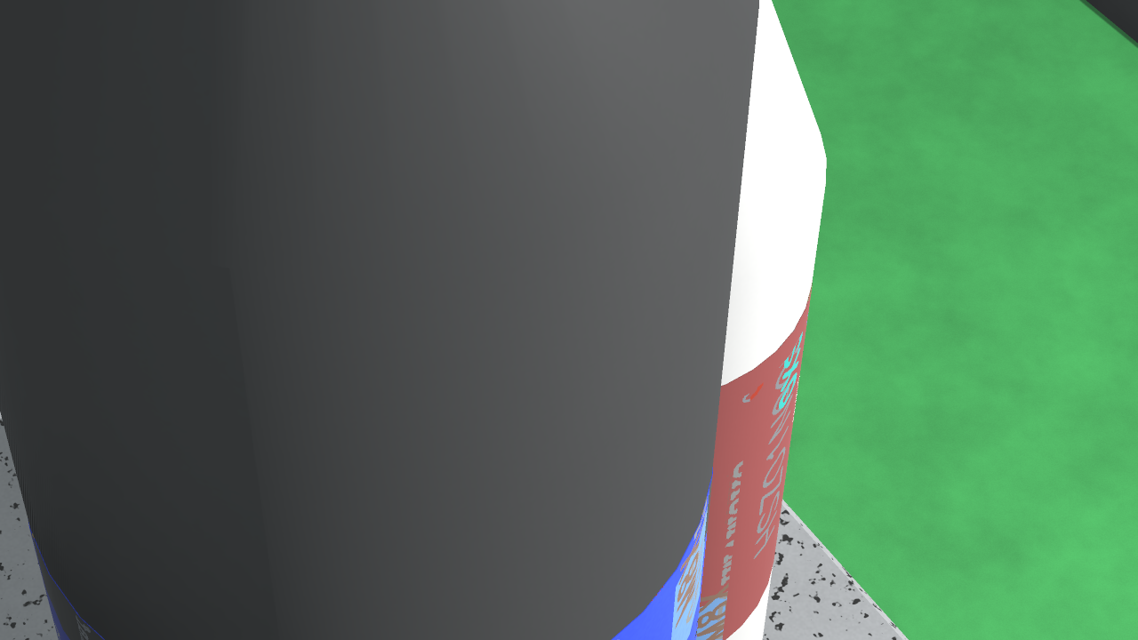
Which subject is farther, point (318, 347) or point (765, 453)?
point (765, 453)

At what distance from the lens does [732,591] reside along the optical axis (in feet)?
1.339

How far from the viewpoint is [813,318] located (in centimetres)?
158.9

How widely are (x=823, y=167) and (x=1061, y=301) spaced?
1.281 metres

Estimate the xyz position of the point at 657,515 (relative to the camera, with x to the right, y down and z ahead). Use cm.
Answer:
(1.0, 2.3, 27.2)

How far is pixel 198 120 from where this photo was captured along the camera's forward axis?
211mm

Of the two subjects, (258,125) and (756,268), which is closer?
(258,125)

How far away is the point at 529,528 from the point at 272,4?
72 millimetres

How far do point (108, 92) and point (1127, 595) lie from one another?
51.27 inches

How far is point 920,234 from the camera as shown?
1643 mm

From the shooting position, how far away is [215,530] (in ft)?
0.811

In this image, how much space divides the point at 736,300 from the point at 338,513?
0.385ft

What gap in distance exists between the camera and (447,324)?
22.3 centimetres

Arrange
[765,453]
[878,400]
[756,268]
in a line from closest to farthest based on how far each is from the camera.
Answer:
[756,268] < [765,453] < [878,400]

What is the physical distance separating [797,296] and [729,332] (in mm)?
16

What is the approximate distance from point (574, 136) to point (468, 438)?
0.118 ft

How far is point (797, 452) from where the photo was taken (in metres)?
1.512

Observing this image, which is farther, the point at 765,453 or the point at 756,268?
the point at 765,453

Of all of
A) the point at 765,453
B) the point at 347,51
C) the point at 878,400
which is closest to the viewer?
the point at 347,51

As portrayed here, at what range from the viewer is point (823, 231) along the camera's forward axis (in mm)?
1643

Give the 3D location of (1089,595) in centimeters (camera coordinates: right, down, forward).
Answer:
(31.8, 16.8, 144.2)

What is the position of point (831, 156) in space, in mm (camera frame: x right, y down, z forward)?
(189, -117, 1692)

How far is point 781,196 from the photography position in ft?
1.126
